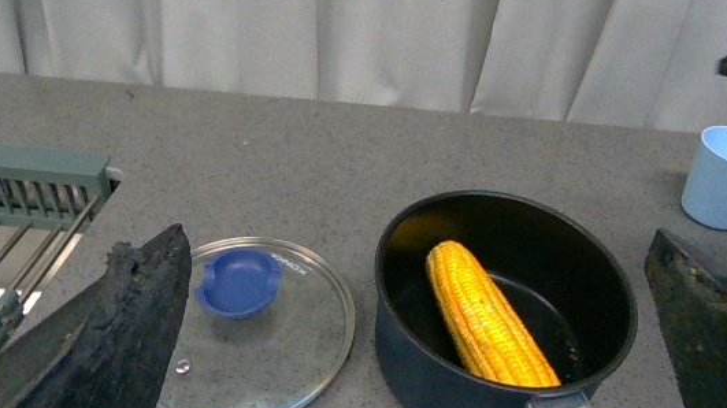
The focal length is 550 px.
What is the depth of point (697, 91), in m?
0.68
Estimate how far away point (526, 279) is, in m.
0.45
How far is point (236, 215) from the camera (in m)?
0.52
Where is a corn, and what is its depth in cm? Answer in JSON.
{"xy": [496, 345], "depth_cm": 33.9}
